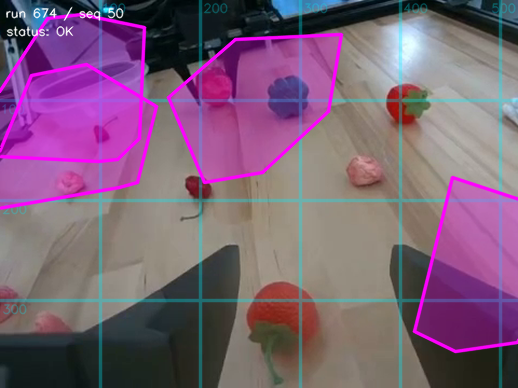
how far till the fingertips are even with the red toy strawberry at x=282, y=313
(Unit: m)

0.058

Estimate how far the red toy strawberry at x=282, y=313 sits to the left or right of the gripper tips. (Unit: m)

0.013 to the left

